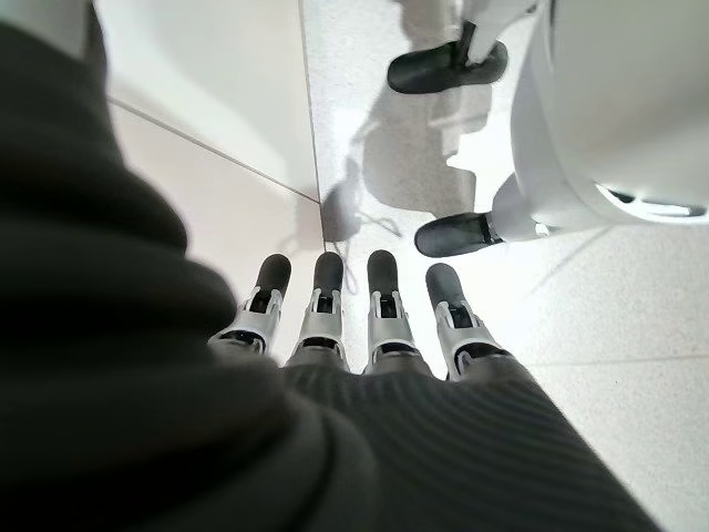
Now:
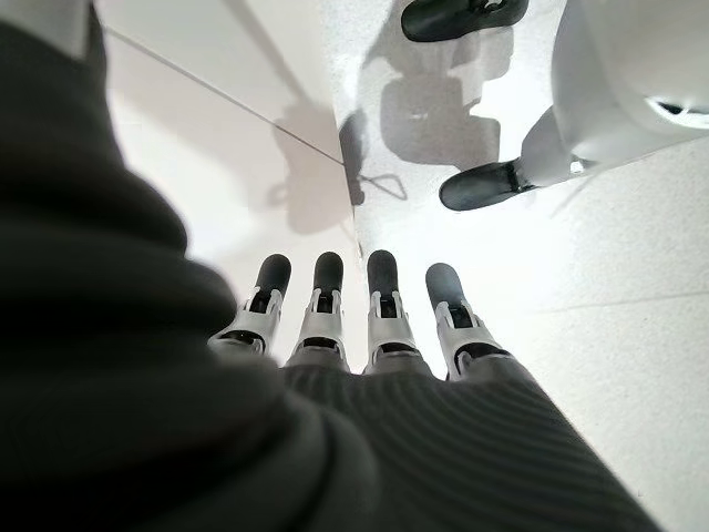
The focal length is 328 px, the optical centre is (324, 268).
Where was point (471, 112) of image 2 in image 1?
[448, 162]
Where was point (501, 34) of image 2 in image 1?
[480, 92]
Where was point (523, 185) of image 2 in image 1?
[494, 238]
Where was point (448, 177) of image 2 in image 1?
[423, 223]
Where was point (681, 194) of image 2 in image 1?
[652, 258]
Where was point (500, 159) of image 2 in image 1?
[474, 209]
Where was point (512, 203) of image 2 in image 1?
[484, 254]
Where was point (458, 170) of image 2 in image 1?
[433, 217]
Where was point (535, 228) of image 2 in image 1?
[507, 281]
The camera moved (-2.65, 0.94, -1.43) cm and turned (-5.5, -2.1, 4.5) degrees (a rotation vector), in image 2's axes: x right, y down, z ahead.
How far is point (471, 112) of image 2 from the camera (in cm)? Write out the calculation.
In image 1: (448, 162)
Lens distortion: small
Corrected for the turn = (448, 162) rotated by (5.5, 2.1, -4.5) degrees = (457, 114)
Shift in x = 457 - 471 = -14 px
Pixels from centre = 457 - 324 = 133 px
Depth = (focal length * move right - pixels from centre * move ahead) / shift = (328 * (-2.65) - 133 * (-1.43)) / (-14) = (-869.2 - (-190.19)) / (-14) = -679.01 / (-14) = 48.5 cm
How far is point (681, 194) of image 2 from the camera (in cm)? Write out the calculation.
In image 1: (652, 258)
Lens distortion: too large to triangulate
Depth by eye ≈ 43.3 cm
